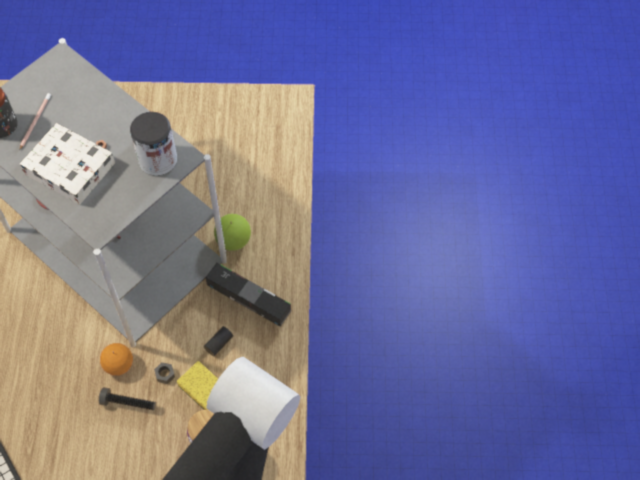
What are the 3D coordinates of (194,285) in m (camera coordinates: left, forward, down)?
(0.281, 2.286, 0.102)

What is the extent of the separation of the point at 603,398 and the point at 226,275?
119.0cm

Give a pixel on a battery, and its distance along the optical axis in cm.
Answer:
(218,341), 219.1 cm

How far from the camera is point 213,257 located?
2321mm

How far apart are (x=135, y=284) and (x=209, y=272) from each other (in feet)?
0.81

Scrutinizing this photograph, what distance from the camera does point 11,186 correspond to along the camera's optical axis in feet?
7.10

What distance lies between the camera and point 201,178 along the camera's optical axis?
2.43 m

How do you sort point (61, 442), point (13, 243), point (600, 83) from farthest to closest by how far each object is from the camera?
point (600, 83) → point (13, 243) → point (61, 442)

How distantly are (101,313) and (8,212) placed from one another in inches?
14.17

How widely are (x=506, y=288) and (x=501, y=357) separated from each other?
0.22 metres

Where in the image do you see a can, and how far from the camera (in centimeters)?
(153, 143), 183.9 centimeters

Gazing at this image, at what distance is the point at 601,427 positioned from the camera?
2.77 m

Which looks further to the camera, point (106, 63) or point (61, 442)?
point (106, 63)

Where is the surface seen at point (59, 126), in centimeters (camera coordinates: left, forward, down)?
(49.6, 194.3, -21.6)

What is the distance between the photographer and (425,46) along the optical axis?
342.2cm

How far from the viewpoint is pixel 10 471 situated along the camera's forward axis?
206.8cm

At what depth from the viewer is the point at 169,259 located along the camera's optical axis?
2318 millimetres

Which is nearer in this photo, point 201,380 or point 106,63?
point 201,380

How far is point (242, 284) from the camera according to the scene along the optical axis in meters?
2.25
